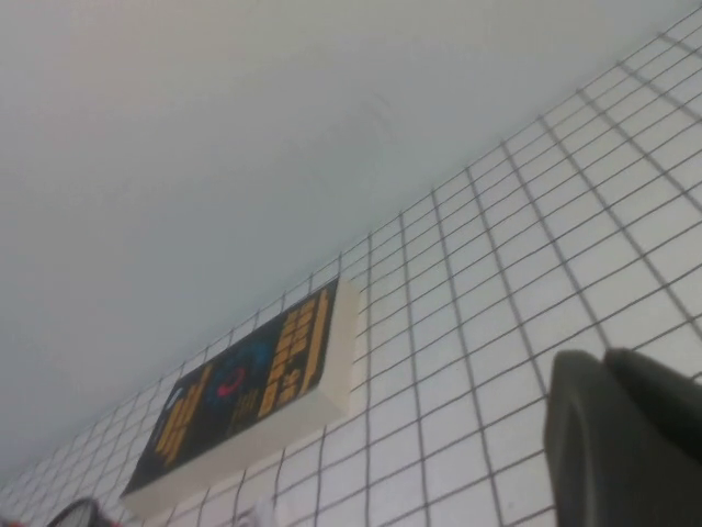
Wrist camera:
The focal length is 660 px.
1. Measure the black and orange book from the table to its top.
31 millimeters
